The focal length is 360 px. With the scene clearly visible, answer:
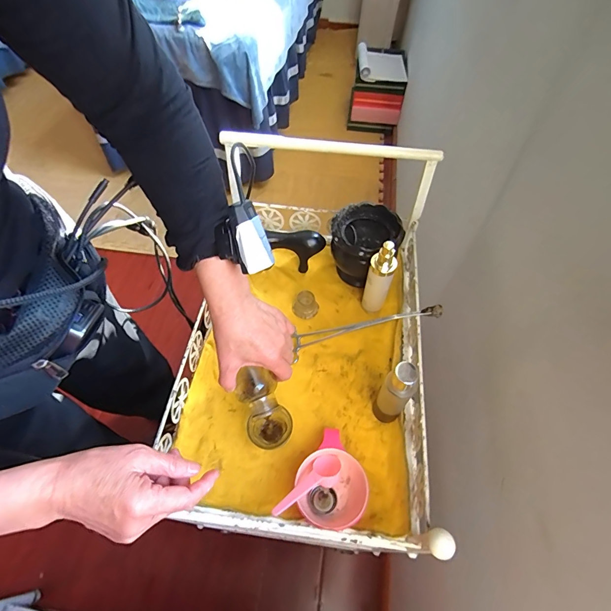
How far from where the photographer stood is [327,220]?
0.650 meters

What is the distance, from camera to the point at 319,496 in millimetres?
450

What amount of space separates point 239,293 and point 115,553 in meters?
1.037

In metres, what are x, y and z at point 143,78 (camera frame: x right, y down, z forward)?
(-0.128, -0.180, 0.287)

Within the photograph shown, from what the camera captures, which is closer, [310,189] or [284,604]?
[284,604]

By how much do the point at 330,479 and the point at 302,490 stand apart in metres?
0.036

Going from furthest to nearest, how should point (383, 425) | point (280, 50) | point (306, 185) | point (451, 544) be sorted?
point (306, 185) → point (280, 50) → point (383, 425) → point (451, 544)

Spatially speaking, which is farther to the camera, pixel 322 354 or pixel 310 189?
pixel 310 189

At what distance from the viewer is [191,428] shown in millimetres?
496

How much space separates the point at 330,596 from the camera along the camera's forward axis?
91.2 cm

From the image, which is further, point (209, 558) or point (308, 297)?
point (209, 558)

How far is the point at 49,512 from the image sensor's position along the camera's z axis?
30.4 centimetres

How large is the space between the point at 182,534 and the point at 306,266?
3.215 feet

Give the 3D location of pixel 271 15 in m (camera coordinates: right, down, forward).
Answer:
(-0.127, -1.074, 1.342)

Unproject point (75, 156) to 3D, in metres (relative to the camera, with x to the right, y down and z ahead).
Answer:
(-0.991, -0.639, 1.559)

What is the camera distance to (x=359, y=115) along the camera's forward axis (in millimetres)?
1799

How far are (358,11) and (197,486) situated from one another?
233.9 centimetres

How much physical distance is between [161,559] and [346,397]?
0.905m

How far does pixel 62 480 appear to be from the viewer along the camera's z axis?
306 millimetres

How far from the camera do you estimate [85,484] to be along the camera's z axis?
0.307 metres

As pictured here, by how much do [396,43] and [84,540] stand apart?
2783 millimetres

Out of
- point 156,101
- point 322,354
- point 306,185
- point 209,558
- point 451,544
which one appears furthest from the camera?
point 306,185

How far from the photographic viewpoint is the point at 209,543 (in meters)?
1.101
